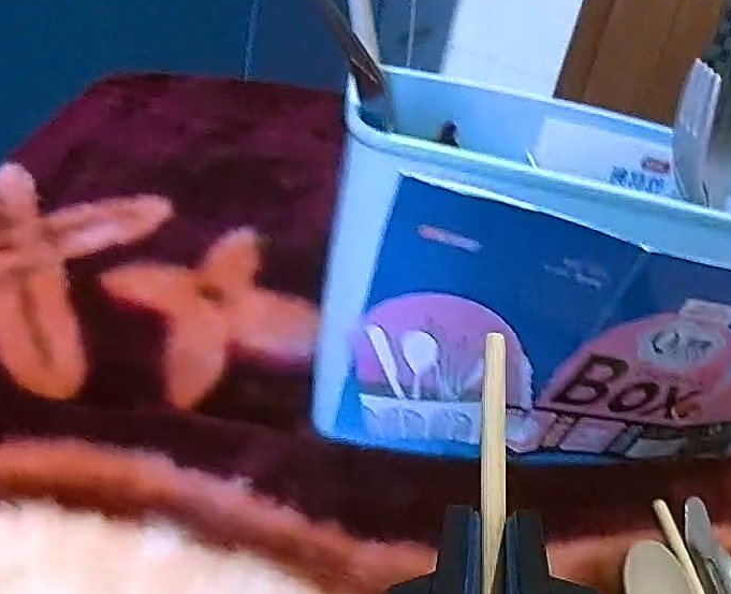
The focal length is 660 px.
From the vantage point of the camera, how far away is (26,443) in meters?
0.208

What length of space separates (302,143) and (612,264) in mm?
281

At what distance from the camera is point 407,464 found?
0.738 feet

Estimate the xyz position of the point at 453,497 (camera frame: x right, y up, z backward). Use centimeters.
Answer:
(2.8, -6.7, -21.4)

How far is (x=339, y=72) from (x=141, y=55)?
51.2 cm

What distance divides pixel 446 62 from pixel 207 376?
1495mm

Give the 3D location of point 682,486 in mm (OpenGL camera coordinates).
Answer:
(121, -73, -228)

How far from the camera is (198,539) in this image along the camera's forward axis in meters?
0.190

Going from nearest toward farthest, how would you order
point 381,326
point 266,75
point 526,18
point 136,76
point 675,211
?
point 675,211
point 381,326
point 136,76
point 266,75
point 526,18

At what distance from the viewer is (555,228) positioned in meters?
0.158

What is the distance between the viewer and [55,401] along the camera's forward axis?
23.1 cm

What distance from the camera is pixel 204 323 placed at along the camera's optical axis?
271mm

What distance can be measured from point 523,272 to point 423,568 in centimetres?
9.5

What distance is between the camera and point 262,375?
25.6 cm

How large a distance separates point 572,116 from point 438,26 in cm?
136.5

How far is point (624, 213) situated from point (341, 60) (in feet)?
3.566

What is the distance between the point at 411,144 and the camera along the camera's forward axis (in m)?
0.163

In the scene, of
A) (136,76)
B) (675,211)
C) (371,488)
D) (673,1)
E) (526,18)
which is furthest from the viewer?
(526,18)

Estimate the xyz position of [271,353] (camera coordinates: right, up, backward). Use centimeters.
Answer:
(-3.8, -2.2, -26.4)

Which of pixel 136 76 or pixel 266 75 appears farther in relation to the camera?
pixel 266 75

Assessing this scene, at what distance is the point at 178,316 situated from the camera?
272 mm

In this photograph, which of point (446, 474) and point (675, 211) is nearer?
point (675, 211)

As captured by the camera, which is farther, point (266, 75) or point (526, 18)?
point (526, 18)
